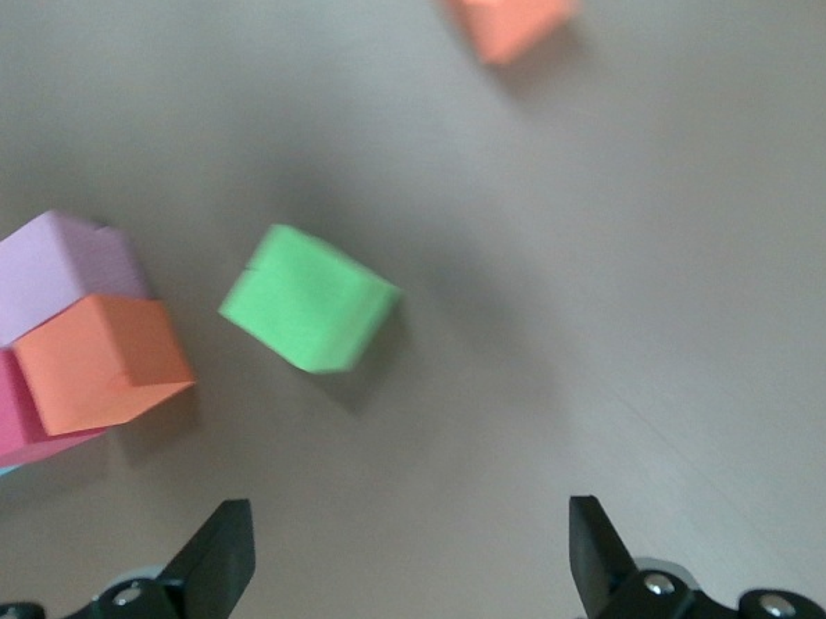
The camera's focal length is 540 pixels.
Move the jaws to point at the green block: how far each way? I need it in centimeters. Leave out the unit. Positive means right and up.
-6.1, 5.2
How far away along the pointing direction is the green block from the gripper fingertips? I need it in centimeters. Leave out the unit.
13.2
